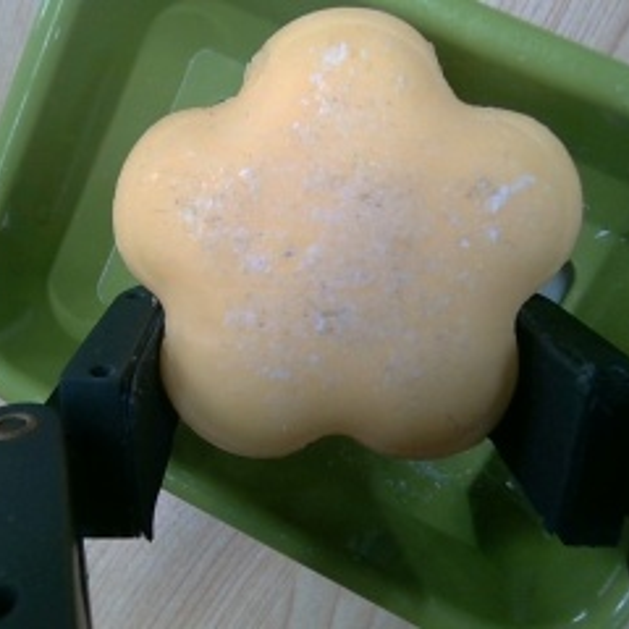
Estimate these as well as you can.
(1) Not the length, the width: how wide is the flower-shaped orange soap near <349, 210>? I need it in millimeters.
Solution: Something like 54 mm.
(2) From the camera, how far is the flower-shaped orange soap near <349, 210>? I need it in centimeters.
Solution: Roughly 6.2 cm from the viewpoint.
